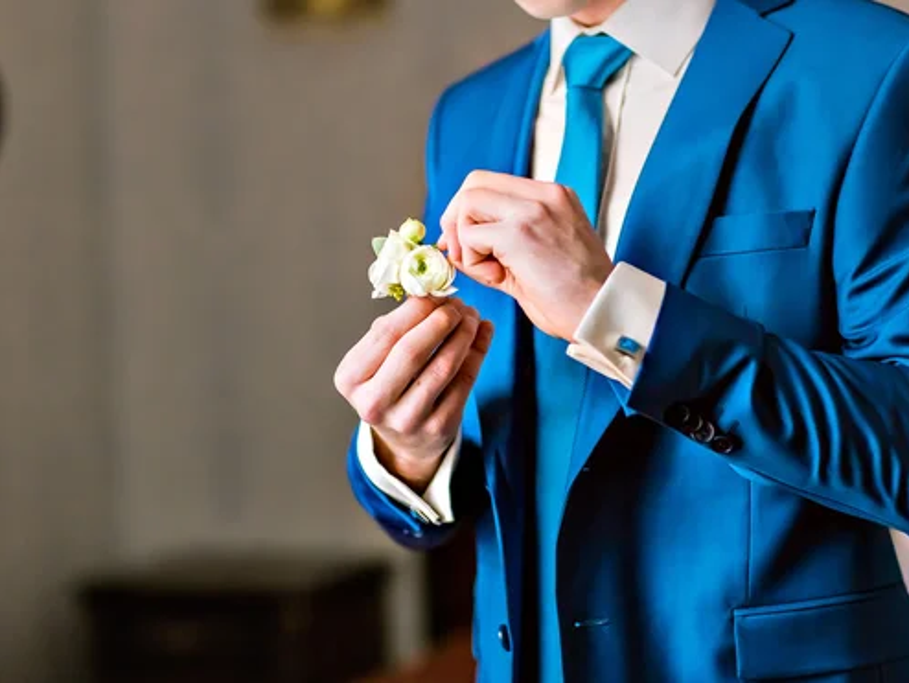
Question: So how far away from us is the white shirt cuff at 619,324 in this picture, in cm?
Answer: 152.5 cm or so.

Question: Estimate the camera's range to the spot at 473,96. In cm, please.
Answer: Looks like 192.9 cm.

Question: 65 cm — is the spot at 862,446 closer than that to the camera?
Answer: No

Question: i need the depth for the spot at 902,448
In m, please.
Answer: The camera is 1.517 m from the spot at 902,448.

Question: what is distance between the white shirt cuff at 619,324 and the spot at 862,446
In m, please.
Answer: It comes to 0.198 m.

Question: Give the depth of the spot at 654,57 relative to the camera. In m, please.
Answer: 1.733 m.

